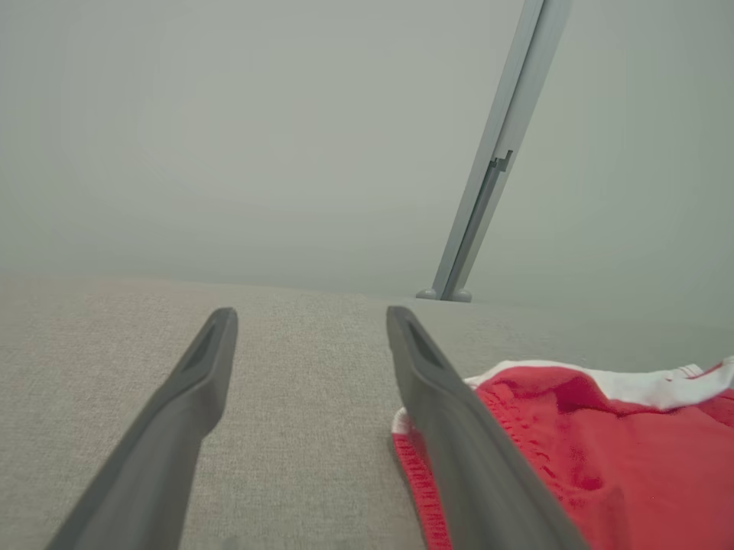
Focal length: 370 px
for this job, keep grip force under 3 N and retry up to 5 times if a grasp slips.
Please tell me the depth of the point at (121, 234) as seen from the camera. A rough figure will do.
Around 56 centimeters.

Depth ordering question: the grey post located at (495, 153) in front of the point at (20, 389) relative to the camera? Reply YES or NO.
NO.

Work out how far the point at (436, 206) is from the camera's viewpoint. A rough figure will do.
Around 67 centimeters.

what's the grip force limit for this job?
under 3 N

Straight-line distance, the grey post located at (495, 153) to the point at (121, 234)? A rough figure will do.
Around 63 centimeters.

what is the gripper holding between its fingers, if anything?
nothing

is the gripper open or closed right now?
it's open

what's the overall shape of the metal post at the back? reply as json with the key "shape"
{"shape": "long and straight"}

